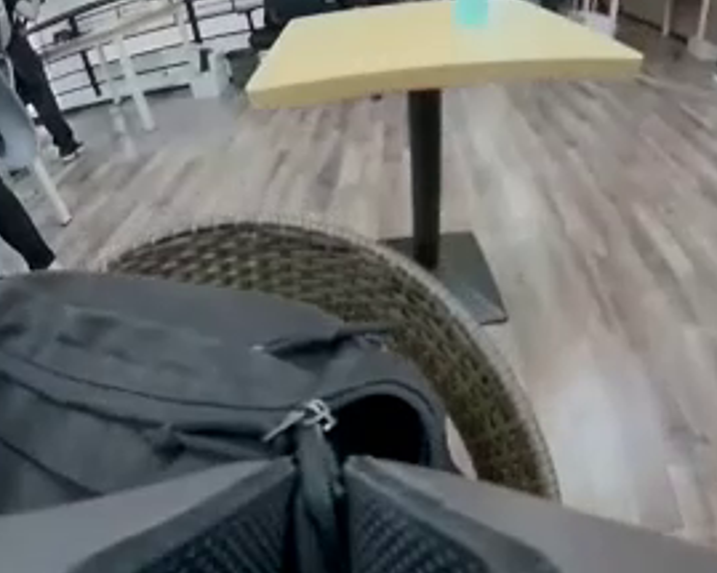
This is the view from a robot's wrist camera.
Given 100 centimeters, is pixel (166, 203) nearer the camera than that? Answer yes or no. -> No.
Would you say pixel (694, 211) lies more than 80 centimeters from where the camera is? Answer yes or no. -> Yes.
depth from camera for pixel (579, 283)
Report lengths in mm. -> 1195 millimeters.
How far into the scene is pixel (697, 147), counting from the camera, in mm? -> 1794 millimeters.
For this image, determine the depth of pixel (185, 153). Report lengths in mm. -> 2200 millimeters.
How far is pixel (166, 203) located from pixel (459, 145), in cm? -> 148 centimeters.
